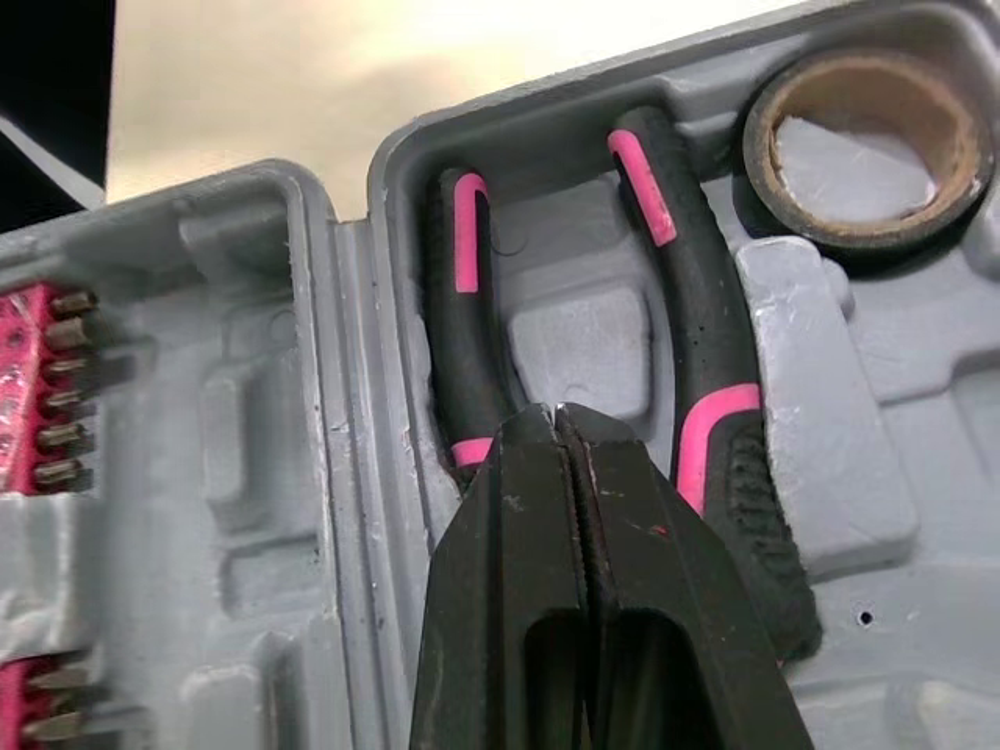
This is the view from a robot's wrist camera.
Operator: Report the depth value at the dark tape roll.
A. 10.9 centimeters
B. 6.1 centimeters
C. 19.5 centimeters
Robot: A. 10.9 centimeters
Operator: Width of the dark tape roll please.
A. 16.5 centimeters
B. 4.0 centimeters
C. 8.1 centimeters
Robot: B. 4.0 centimeters
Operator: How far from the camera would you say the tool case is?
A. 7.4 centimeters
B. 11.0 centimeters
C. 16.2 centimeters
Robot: B. 11.0 centimeters
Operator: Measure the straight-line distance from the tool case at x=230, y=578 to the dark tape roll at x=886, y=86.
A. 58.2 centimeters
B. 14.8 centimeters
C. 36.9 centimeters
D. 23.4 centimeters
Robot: B. 14.8 centimeters
